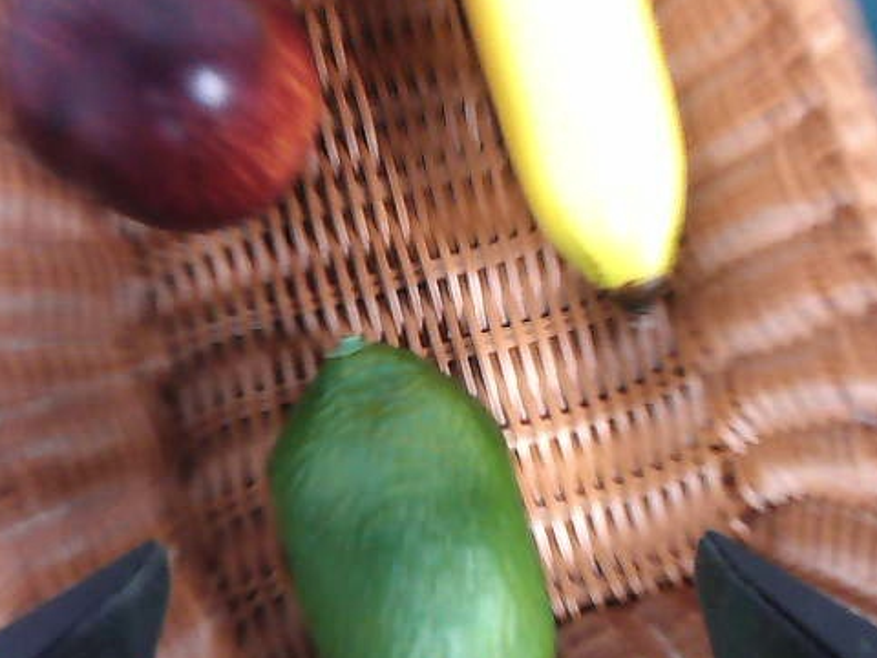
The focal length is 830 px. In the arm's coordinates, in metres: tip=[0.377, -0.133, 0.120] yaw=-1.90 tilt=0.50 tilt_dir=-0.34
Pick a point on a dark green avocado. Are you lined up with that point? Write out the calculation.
Dark green avocado: pixel (413, 552)
Where the gripper would land: (440, 544)
Error right in the picture ≈ -0.006 m
Error up in the picture ≈ -0.002 m
Picture right, in the arm's axes = (cos(yaw), sin(yaw)) = (cos(-1.90), sin(-1.90)) = (-0.323, -0.946)
Picture up, in the arm's axes = (-sin(yaw), cos(yaw)) = (0.946, -0.323)
Move = error right * picture right + error up * picture up = -0.006 * (-0.323, -0.946) + (-0.002) * (0.946, -0.323) = (0.000, 0.006) m
Goal = tip + move = (0.377, -0.133) + (0.000, 0.006) = (0.377, -0.127) m
Distance to move = sqrt(0.000^2 + 0.006^2) = 0.006 m
Lined up (within 0.02 m)? 0.006 < 0.02, so yes
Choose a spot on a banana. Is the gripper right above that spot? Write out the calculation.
Banana: pixel (572, 86)
Where the gripper would land: (440, 544)
Error right in the picture ≈ 0.030 m
Error up in the picture ≈ 0.098 m
Picture right, in the arm's axes = (cos(yaw), sin(yaw)) = (cos(-1.90), sin(-1.90)) = (-0.323, -0.946)
Picture up, in the arm's axes = (-sin(yaw), cos(yaw)) = (0.946, -0.323)
Move = error right * picture right + error up * picture up = 0.030 * (-0.323, -0.946) + 0.098 * (0.946, -0.323) = (0.083, -0.060) m
Goal = tip + move = (0.377, -0.133) + (0.083, -0.060) = (0.460, -0.193) m
Distance to move = sqrt(0.083^2 + (-0.060)^2) = 0.102 m
Lined up (within 0.02 m)? 0.102 >= 0.02, so no
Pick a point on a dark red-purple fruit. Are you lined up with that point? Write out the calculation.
Dark red-purple fruit: pixel (161, 75)
Where the gripper would land: (440, 544)
Error right in the picture ≈ -0.053 m
Error up in the picture ≈ 0.089 m
Picture right, in the arm's axes = (cos(yaw), sin(yaw)) = (cos(-1.90), sin(-1.90)) = (-0.323, -0.946)
Picture up, in the arm's axes = (-sin(yaw), cos(yaw)) = (0.946, -0.323)
Move = error right * picture right + error up * picture up = -0.053 * (-0.323, -0.946) + 0.089 * (0.946, -0.323) = (0.101, 0.021) m
Goal = tip + move = (0.377, -0.133) + (0.101, 0.021) = (0.478, -0.112) m
Distance to move = sqrt(0.101^2 + 0.021^2) = 0.103 m
Lined up (within 0.02 m)? 0.103 >= 0.02, so no
